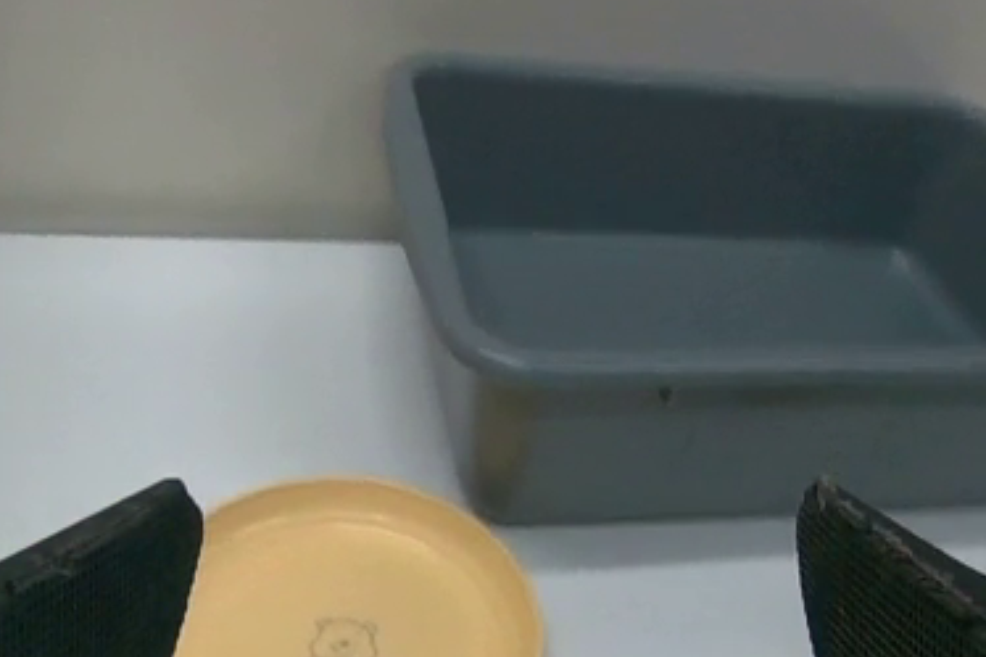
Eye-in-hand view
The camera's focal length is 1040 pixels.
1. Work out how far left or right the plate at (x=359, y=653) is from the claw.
left by 8.1 cm
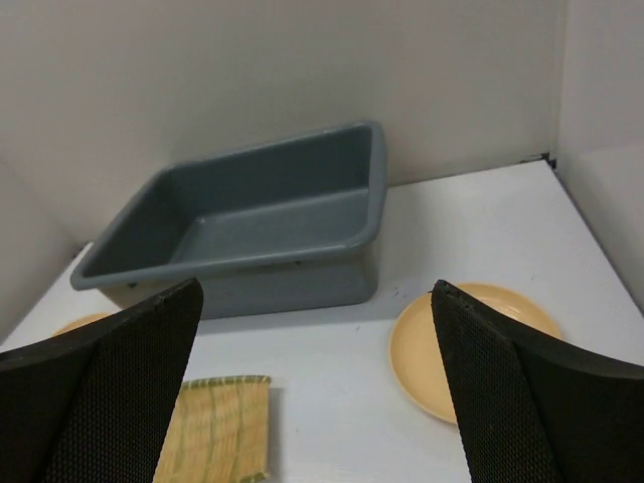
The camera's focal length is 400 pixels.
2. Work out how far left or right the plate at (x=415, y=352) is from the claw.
right by 11.3 cm
